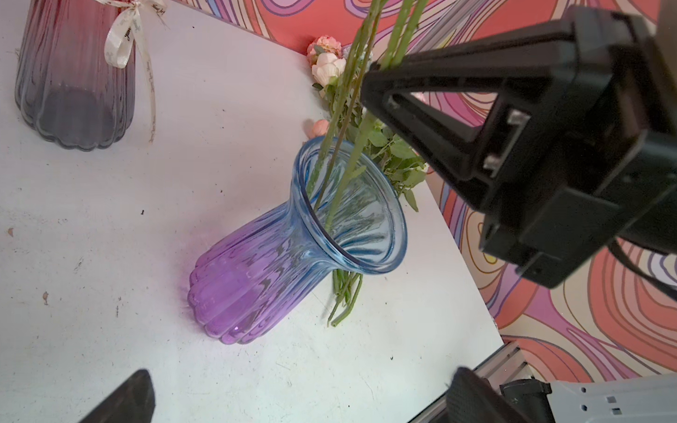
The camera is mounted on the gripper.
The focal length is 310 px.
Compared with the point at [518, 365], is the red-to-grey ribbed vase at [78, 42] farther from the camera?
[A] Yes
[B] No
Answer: [B] No
